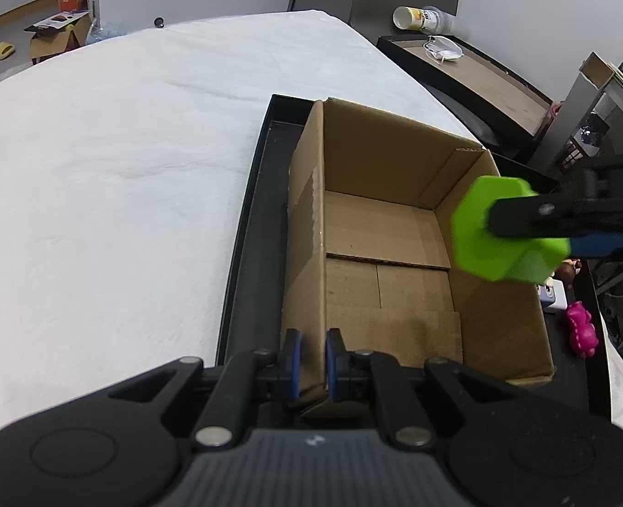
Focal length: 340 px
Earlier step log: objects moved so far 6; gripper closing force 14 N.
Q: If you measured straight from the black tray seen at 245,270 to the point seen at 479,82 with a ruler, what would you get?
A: 715 mm.
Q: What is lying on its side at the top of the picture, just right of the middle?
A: It is a white cup with a printed pattern.
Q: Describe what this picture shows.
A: A black gripper reaches toward an open, empty-looking cardboard box in a black tray on a white-covered surface, while another dark gripper on the right holds a bright green object.
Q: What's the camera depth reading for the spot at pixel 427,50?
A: 663 mm.
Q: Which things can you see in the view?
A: I can see a cardboard box, black trays, a white cloth, a green block-like object, a small pink figure, a cup and black grippers.
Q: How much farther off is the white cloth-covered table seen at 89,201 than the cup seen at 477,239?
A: 102 mm.
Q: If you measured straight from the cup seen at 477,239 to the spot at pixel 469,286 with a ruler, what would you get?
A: 109 mm.
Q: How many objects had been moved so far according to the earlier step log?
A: The log says 6 objects had been moved.
